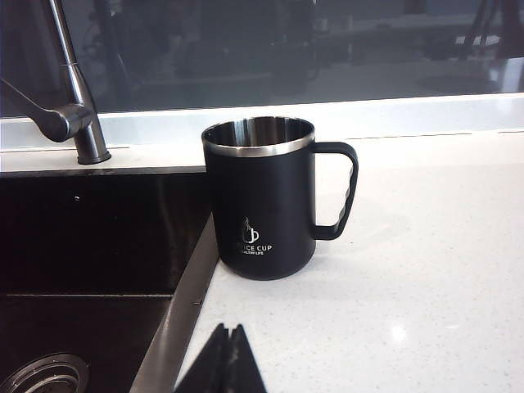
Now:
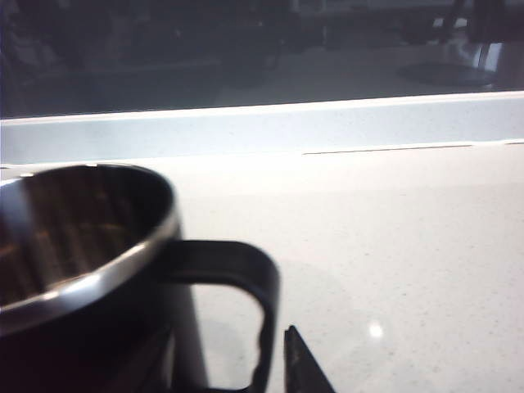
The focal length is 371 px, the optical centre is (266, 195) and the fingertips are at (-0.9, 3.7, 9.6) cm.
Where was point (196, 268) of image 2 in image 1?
[323, 144]
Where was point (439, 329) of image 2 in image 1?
[436, 219]
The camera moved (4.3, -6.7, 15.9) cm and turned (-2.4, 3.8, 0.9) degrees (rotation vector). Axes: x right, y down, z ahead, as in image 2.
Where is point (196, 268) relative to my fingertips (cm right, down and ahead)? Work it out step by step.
Match in image 1: (323, 144)
Lens distortion: small
Without the rotation = (323, 144) rotated by (2.4, -3.8, -0.9) degrees = (297, 128)
Parallax in y = 128 - 268 = -140 px
Pixels from centre = 128 - 195 = -67 px
Depth = (focal length · move down - pixels from centre · move ahead) / parallax = (371 · (-6.7) - (-67) · 15.9) / (-140) = (-2485.7 - (-1065.3)) / (-140) = -1420.4 / (-140) = 10.1 cm
Right of the camera = (x - centre x) · depth / focal length = (196 - 266) · 10.1 / 371 = -1.9 cm
Down from the camera = (y - centre y) · depth / focal length = (268 - 195) · 10.1 / 371 = 2.0 cm
From the fingertips = (right, down, depth) - fingertips = (-1.9, 2.0, 10.1) - (-0.9, 3.7, 9.6) = (-1.0, -1.7, 0.5) cm
Between the fingers? maybe
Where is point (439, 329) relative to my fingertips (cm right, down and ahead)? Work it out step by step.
Match in image 1: (436, 219)
Lens distortion: small
Without the rotation = (436, 219) rotated by (2.4, -3.8, -0.9) degrees = (407, 201)
Parallax in y = 201 - 329 = -128 px
Pixels from centre = 201 - 195 = 6 px
Depth = (focal length · move down - pixels from centre · move ahead) / parallax = (371 · (-6.7) - 6 · 15.9) / (-128) = (-2485.7 - 95.4) / (-128) = -2581.1 / (-128) = 20.2 cm
Right of the camera ≈ 9.3 cm
Down from the camera ≈ 7.2 cm
From the fingertips = (right, down, depth) - fingertips = (9.3, 7.2, 20.2) - (-0.9, 3.7, 9.6) = (10.2, 3.5, 10.6) cm
Between the fingers? no
